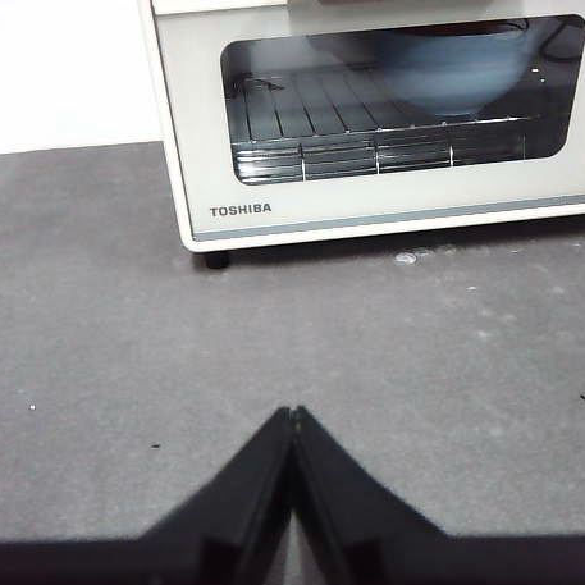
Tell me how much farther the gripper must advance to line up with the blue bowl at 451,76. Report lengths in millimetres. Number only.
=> 281
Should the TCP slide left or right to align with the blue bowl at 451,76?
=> right
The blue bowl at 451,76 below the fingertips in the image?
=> no
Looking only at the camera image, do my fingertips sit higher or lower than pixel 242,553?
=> higher
